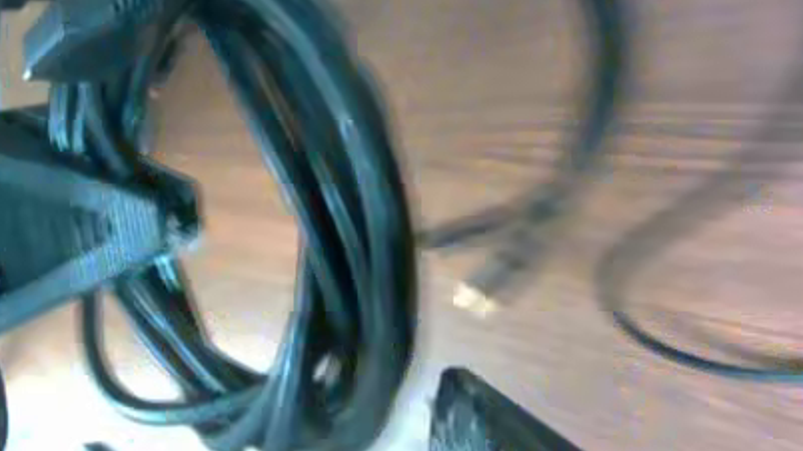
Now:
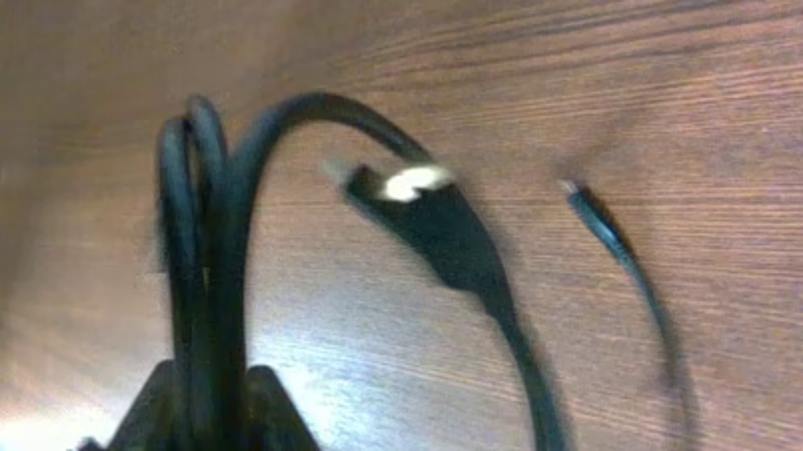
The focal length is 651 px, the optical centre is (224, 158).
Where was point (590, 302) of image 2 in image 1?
[680, 421]
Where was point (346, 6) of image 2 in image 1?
[469, 68]
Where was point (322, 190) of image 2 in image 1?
hidden
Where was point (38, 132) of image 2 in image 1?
hidden
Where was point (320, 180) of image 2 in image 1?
hidden
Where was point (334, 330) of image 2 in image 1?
hidden
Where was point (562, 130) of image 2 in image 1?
[682, 237]
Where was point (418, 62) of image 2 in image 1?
[536, 137]
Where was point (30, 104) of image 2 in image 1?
hidden
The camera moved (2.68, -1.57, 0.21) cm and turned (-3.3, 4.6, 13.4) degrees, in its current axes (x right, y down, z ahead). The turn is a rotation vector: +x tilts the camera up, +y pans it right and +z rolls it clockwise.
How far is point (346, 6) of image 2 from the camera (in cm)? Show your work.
Same point in image 1: (469, 68)
Lens distortion: small
With the camera's turn undone = (469, 68) rotated by (3.3, -4.6, -13.4) degrees = (383, -15)
Shift in x = 383 - 346 = 37 px
Pixels from centre = 383 - 224 = 159 px
Depth = (focal length · move right - pixels from centre · move ahead) / shift = (651 · 2.68 - 159 · 0.21) / 37 = (1744.68 - 33.39) / 37 = 1711.29 / 37 = 46.3 cm
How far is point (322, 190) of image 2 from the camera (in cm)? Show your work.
Same point in image 1: hidden, so can't triangulate
Depth by eye ≈ 45.8 cm
